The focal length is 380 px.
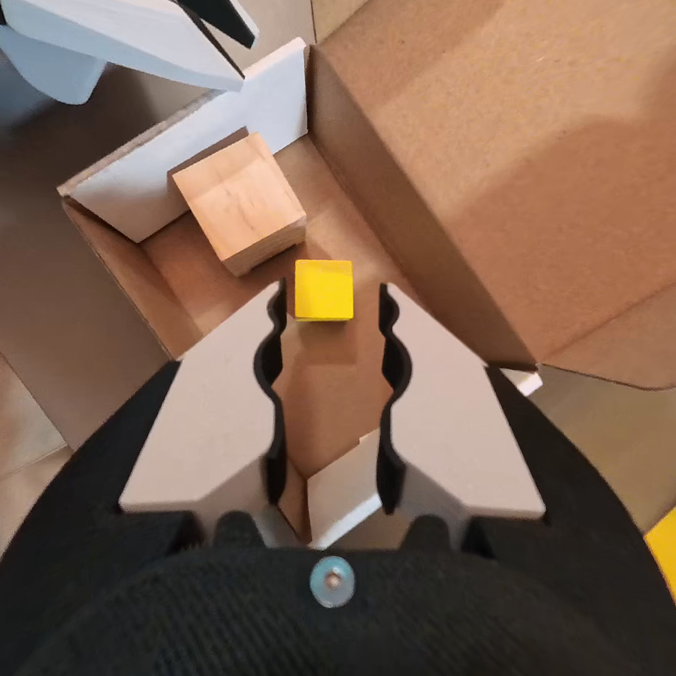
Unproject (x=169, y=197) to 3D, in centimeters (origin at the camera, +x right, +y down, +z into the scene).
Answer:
(-7.3, -6.1, 16.0)

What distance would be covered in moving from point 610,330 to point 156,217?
0.182 m

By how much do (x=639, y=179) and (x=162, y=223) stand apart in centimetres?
18.6

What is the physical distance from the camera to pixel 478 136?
0.131 meters

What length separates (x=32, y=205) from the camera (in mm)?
177

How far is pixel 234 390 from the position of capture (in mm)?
85

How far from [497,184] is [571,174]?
23 millimetres

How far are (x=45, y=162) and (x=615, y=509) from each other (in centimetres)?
24.5

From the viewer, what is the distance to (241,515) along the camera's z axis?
0.062 meters

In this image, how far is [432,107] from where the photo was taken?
0.131 m

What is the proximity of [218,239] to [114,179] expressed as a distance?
4.0cm

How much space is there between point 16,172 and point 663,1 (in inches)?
10.36

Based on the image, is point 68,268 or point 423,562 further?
point 68,268

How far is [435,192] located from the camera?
0.137m

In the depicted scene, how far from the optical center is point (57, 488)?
0.217ft

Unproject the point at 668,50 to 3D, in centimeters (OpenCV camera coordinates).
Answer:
(10.3, -9.0, 11.5)

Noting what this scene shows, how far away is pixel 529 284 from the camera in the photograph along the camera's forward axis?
0.136 m

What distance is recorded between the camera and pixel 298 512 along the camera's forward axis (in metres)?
0.151

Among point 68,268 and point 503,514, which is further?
point 68,268

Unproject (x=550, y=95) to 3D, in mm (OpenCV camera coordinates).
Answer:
(71, -82, 124)
